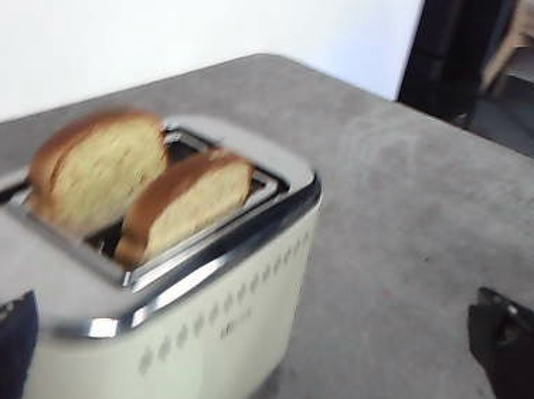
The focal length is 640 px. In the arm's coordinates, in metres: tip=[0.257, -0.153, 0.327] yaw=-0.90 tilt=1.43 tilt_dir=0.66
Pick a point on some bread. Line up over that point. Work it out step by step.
Bread: pixel (94, 171)
Going straight down, the gripper lands: below the image
Offset right in the image ≈ -0.092 m
Offset up in the image ≈ 0.256 m
Image right, in the arm's axes = (cos(yaw), sin(yaw)) = (cos(-0.90), sin(-0.90)) = (0.622, -0.783)
Image up, in the arm's axes = (-sin(yaw), cos(yaw)) = (0.783, 0.622)
Move = offset right × image right + offset up × image up = -0.092 × (0.622, -0.783) + 0.256 × (0.783, 0.622) = (0.143, 0.231) m
New position = tip + move = (0.257, -0.153) + (0.143, 0.231) = (0.400, 0.078) m
Distance to move = √(0.143² + 0.231²) = 0.272 m
Lined up already (within 0.02 m)? 0.272 ≥ 0.02, so no
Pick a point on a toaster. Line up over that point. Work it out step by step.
Toaster: pixel (149, 367)
Going straight down, the gripper lands: below the image
Offset right in the image ≈ -0.040 m
Offset up in the image ≈ 0.157 m
Image right, in the arm's axes = (cos(yaw), sin(yaw)) = (cos(-0.90), sin(-0.90)) = (0.622, -0.783)
Image up, in the arm's axes = (-sin(yaw), cos(yaw)) = (0.783, 0.622)
Move = offset right × image right + offset up × image up = -0.040 × (0.622, -0.783) + 0.157 × (0.783, 0.622) = (0.098, 0.129) m
New position = tip + move = (0.257, -0.153) + (0.098, 0.129) = (0.355, -0.024) m
Distance to move = √(0.098² + 0.129²) = 0.162 m
Lined up already (within 0.02 m)? 0.162 ≥ 0.02, so no
